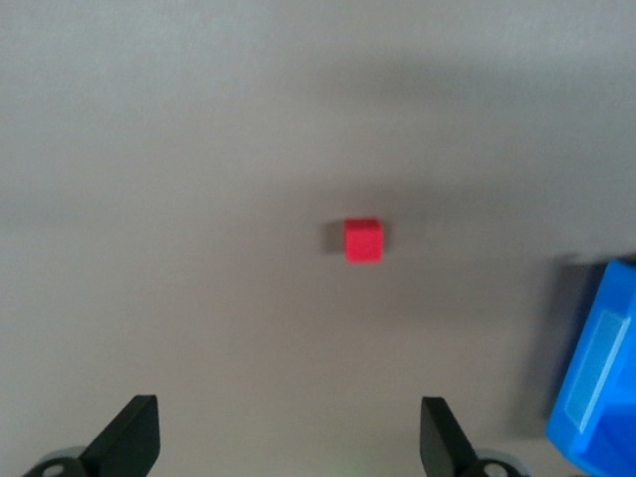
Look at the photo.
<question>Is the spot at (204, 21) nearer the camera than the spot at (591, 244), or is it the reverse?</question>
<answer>The spot at (204, 21)</answer>
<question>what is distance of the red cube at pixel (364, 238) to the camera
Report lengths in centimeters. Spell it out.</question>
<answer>Forty-three centimetres</answer>
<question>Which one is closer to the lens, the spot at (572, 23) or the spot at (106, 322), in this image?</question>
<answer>The spot at (572, 23)</answer>
